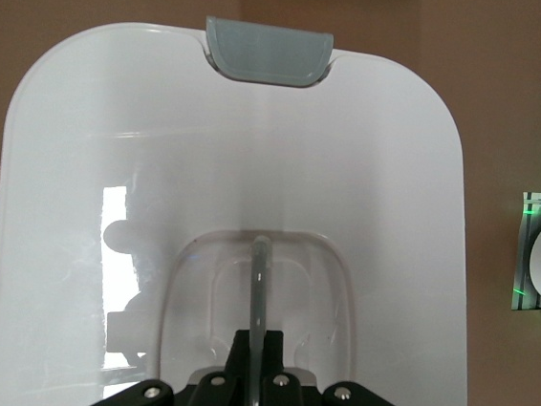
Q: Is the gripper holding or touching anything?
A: It is over the white plastic object, but it isn't clear whether it is gripping or touching anything.
Q: Distance of the point at (347, 10) from the lens? Roughly is fine. Spell it out.
A: forty-nine centimetres
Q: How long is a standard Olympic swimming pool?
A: 50 metres
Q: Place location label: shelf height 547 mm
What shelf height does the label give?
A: 547 mm
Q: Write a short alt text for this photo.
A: Robot gripper above a glossy white plastic object with a grey clip on a brown surface.
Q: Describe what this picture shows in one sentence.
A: A shiny white plastic lid or container with rounded corners and a grey latch-like piece sits on a brown surface, with a black gripper at the bottom edge and a partly visible item with green markings on the right.
